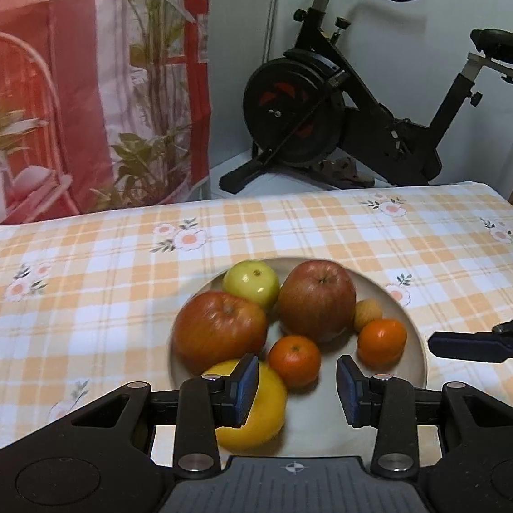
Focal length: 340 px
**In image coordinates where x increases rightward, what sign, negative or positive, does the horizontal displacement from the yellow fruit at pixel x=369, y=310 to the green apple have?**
negative

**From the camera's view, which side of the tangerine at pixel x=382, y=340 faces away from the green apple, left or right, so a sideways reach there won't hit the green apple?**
right

